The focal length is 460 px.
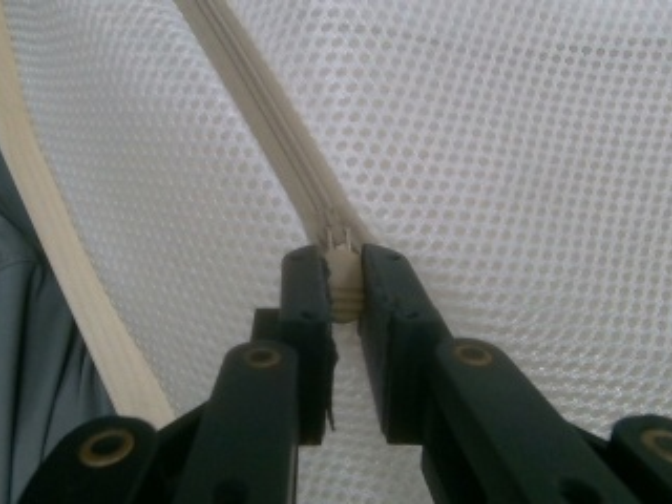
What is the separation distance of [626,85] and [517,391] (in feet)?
0.461

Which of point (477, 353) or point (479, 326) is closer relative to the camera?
point (477, 353)

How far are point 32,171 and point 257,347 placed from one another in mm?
162

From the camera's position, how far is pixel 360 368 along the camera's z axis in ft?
0.348

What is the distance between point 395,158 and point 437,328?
7.5cm

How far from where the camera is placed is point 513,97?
0.155 m

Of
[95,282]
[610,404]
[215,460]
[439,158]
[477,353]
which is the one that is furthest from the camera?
[95,282]

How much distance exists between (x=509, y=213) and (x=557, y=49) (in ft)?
0.206

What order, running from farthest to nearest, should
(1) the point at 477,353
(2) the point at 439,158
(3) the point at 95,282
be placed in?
1. (3) the point at 95,282
2. (2) the point at 439,158
3. (1) the point at 477,353

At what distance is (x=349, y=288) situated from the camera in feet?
0.326

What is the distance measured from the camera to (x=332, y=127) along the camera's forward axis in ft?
0.450

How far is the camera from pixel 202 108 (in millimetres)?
129

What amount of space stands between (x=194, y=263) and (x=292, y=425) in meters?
0.077

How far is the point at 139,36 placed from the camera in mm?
135

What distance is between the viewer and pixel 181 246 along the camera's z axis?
0.126 m

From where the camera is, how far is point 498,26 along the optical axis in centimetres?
15.9

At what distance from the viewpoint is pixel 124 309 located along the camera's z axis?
0.509ft

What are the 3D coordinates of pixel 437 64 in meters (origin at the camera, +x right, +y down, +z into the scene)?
(0.033, -0.062, 0.152)

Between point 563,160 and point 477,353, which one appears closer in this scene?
point 477,353

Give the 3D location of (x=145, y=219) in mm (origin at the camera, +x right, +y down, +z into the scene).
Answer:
(-61, -10, 142)

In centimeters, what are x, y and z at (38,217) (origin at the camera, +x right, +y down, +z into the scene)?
(-11.8, -1.4, 17.1)

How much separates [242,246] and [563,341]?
8.9 centimetres

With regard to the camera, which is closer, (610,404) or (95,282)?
(610,404)
